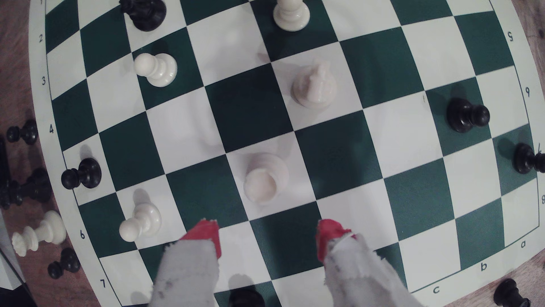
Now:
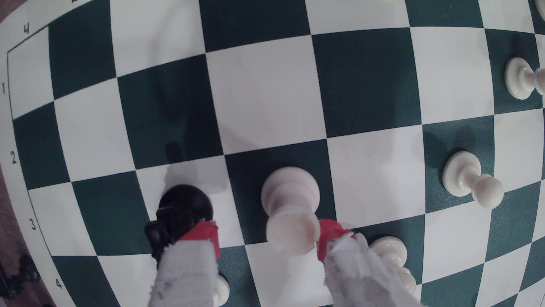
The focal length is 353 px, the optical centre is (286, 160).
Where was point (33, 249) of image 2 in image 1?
[39, 106]
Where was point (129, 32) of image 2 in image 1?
out of view
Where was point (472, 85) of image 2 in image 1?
out of view
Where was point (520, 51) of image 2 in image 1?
out of view
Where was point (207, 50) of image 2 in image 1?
out of view
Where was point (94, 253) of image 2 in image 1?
[85, 77]
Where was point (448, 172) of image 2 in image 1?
out of view
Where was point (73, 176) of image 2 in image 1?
[83, 25]
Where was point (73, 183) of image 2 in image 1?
[82, 29]
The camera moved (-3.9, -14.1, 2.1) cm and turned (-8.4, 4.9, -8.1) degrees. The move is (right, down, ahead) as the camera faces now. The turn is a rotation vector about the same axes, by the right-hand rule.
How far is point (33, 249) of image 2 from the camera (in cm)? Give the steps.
In image 1: (39, 106)
Lens distortion: too large to triangulate
Depth by eye ≈ 14.0 cm
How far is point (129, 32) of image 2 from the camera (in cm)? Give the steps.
In image 1: out of view, so can't triangulate
Depth by eye ≈ 11.3 cm
